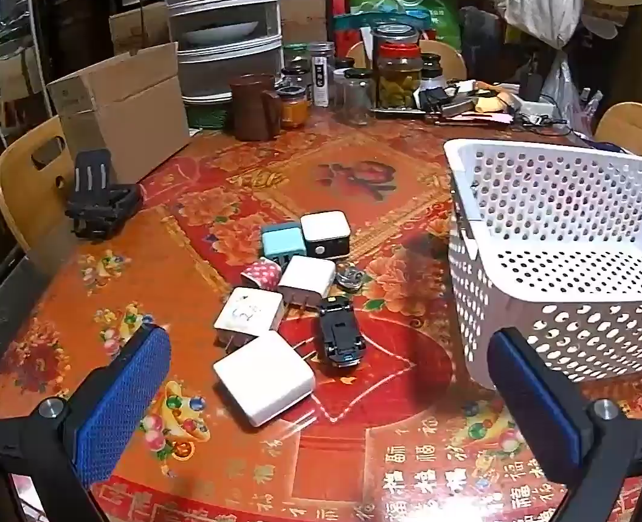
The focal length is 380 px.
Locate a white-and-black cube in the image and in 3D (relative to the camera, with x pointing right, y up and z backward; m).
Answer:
[326, 233], at (0.005, 0.028, -0.381)

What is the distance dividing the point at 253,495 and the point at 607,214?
449 millimetres

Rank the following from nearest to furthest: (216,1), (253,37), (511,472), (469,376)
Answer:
(511,472) → (469,376) → (216,1) → (253,37)

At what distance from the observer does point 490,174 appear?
1.107ft

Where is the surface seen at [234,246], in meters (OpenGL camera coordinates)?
(-0.099, 0.016, -0.423)

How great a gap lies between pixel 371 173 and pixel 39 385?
507 mm

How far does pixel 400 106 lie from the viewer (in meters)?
0.71

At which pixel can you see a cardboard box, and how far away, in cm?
(120, 115), 47.9 cm

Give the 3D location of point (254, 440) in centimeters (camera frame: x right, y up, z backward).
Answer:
(-4.8, -13.2, -24.9)

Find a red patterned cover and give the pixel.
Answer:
[339,474]

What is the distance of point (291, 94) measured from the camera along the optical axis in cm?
65.4

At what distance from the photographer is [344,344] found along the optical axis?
0.28 meters

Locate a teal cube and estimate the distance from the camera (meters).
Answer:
[280,239], 0.378 meters

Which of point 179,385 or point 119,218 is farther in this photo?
point 119,218

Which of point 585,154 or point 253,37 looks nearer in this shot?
point 585,154

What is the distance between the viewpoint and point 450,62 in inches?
40.07

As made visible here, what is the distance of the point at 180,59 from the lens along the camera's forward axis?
2.106 ft

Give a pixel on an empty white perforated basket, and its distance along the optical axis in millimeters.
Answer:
(606, 262), 334 millimeters

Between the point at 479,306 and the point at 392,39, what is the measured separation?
64.5 centimetres

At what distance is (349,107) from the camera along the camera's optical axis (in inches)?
26.76

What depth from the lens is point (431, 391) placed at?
271 mm

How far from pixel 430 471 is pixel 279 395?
0.12 metres

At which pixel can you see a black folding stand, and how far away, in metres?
(96, 195), 0.429 metres
